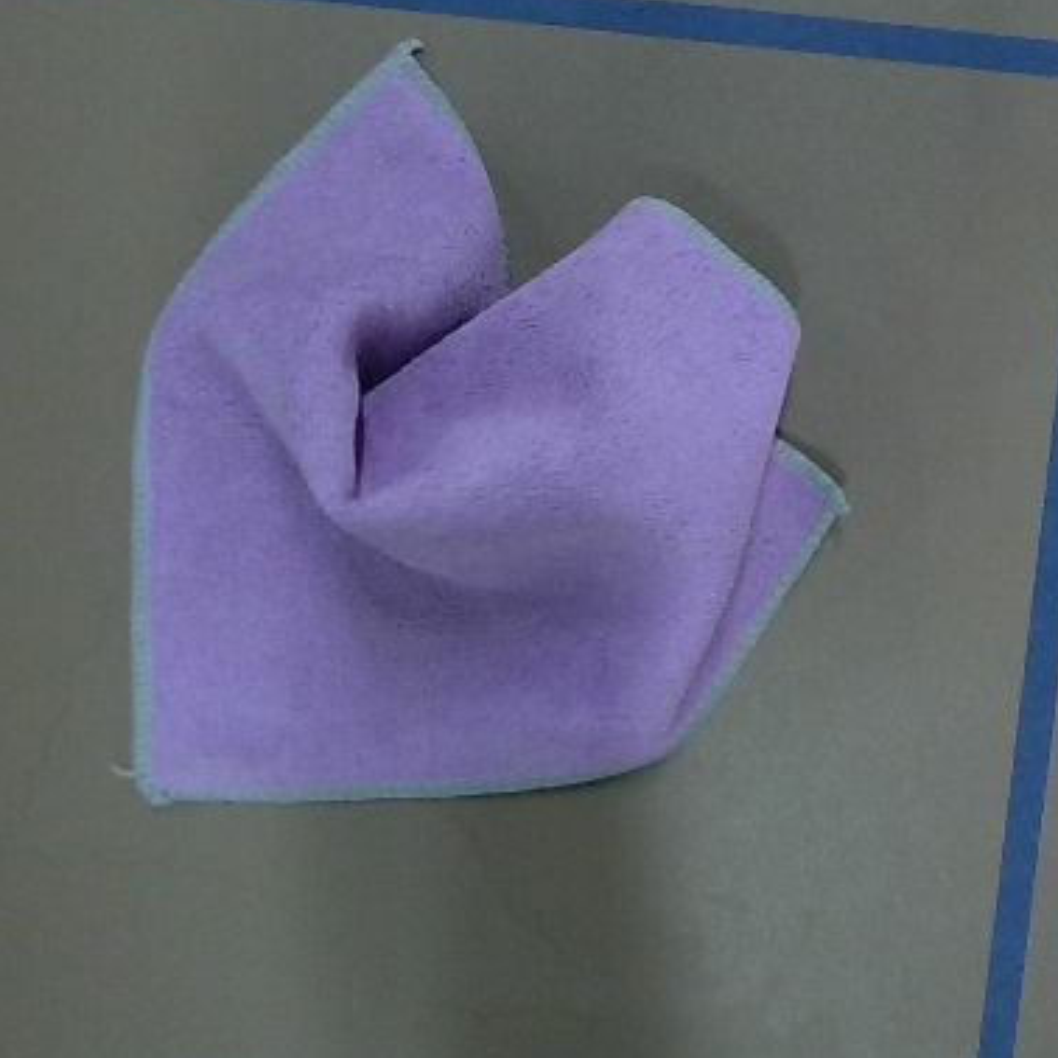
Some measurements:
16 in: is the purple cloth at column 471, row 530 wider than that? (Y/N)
N
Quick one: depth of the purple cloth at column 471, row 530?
30.7 cm
